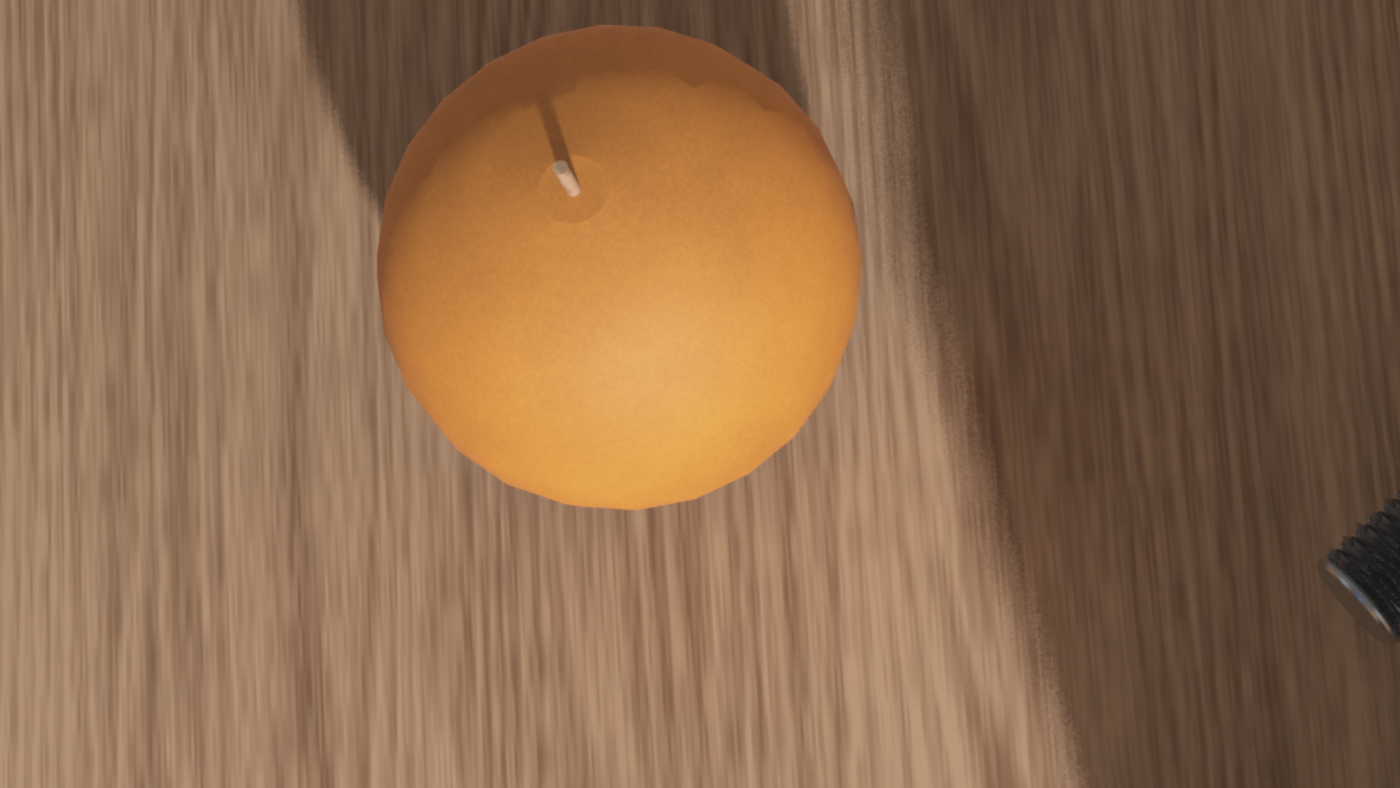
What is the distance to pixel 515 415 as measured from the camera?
2.543 ft

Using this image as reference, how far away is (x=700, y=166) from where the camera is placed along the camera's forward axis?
769 millimetres

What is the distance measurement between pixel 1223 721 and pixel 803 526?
83mm

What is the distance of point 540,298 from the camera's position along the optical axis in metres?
0.77

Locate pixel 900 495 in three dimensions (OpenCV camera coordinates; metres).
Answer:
(0.036, 0.018, 0.822)

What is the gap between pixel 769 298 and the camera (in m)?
0.77

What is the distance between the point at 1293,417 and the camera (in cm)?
81.3

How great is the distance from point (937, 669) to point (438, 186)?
123 millimetres

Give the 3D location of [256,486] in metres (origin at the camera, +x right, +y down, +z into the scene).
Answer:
(-0.081, 0.017, 0.845)

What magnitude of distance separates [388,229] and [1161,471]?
14.3 centimetres

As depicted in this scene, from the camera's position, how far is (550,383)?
76.9 cm

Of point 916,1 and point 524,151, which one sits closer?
point 524,151

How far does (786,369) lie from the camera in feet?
2.56

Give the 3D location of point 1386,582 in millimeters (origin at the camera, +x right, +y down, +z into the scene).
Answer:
(115, 31, 775)

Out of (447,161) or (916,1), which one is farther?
(916,1)

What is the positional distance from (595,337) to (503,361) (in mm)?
17

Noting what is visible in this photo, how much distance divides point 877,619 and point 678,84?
105mm

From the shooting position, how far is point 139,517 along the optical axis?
2.779ft

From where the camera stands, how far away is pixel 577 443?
30.53 inches

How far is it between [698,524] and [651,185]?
0.276 feet
